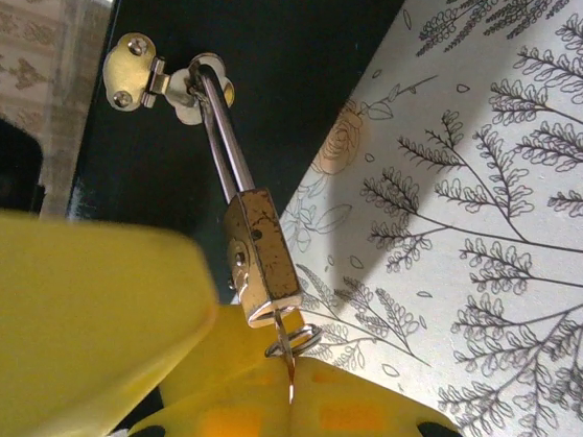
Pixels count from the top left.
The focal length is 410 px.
<question>Distance of pixel column 162, row 113 from the lens (mm)?</question>
<answer>129mm</answer>
<question>Depth of pixel column 421, row 286 from the viewer (mm)?</question>
<answer>121mm</answer>
<question>In three-dimensional space, how far apart are pixel column 162, row 113 and pixel column 316, row 308 (mm)?</question>
<answer>90mm</answer>
<question>Report the depth value at pixel column 579, row 121. (in mm)</question>
<answer>92mm</answer>
<question>Pixel column 389, row 401 — depth (mm)?</question>
<answer>70mm</answer>
<question>Determine whether pixel column 139, row 214 is located at a distance greater than 300mm from the camera. Return a boolean.</question>
<answer>false</answer>
<question>Depth of pixel column 316, row 308 from the viewer (mm)?</question>
<answer>158mm</answer>
<question>Camera distance of pixel column 138, row 3 (mm)?</question>
<answer>105mm</answer>
